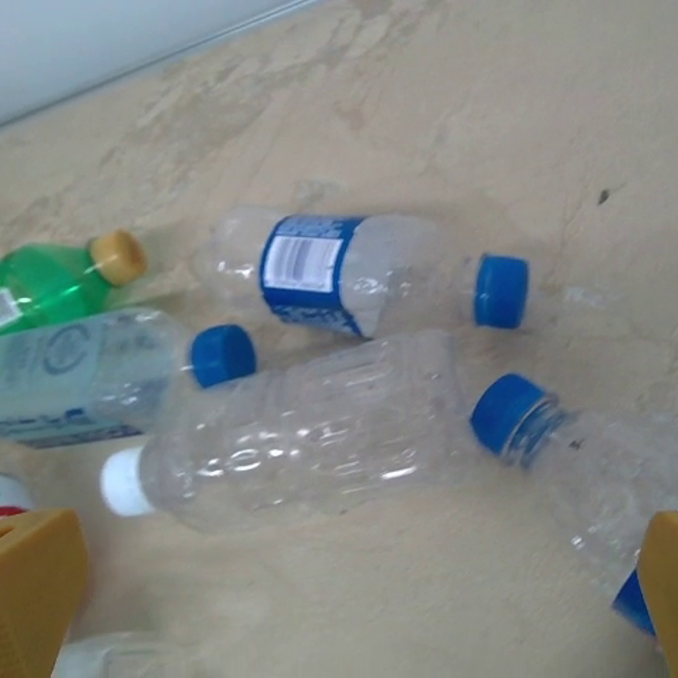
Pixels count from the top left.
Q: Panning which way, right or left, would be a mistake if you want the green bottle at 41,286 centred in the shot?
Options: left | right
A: right
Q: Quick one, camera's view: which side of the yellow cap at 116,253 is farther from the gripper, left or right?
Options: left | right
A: left
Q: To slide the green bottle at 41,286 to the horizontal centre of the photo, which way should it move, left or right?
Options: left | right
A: right
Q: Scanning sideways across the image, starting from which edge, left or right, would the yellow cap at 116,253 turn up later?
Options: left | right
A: right
